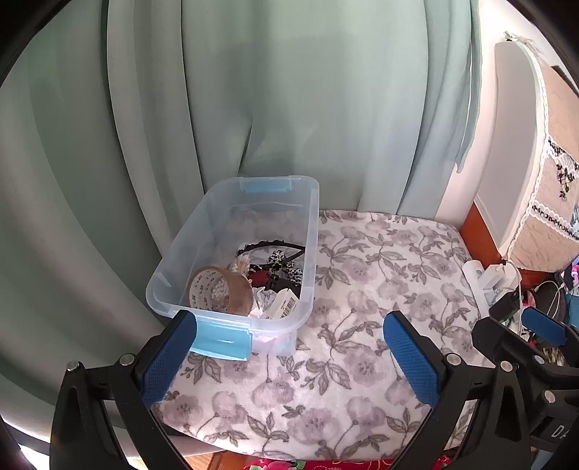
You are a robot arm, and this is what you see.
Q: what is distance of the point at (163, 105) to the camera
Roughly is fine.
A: 28 cm
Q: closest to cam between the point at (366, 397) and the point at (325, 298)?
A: The point at (366, 397)
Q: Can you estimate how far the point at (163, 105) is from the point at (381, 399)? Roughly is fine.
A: 59 cm
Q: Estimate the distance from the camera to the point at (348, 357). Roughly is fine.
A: 31 cm
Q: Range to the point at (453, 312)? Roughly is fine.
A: 34 cm
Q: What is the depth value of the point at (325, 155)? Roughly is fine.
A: 43 cm
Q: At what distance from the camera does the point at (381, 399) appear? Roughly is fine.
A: 26 cm
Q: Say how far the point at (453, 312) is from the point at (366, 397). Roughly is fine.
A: 24 cm
